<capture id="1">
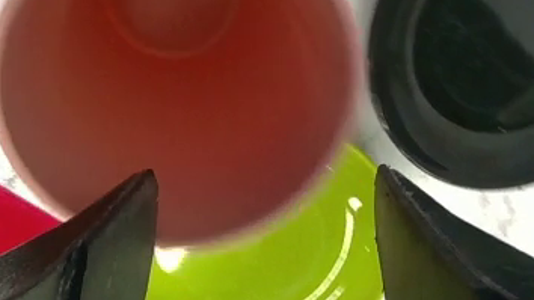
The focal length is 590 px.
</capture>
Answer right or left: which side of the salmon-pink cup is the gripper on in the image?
Right

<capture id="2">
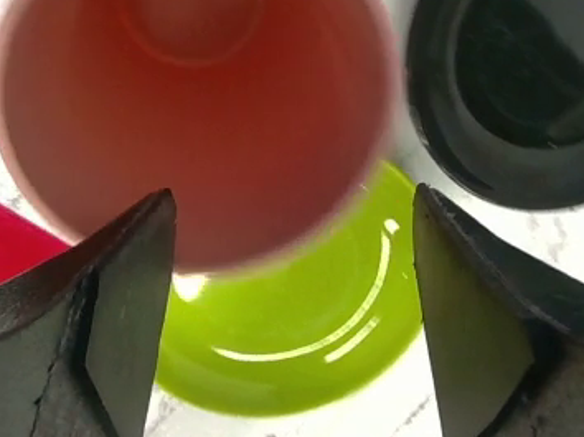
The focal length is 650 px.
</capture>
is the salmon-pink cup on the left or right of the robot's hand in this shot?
Left

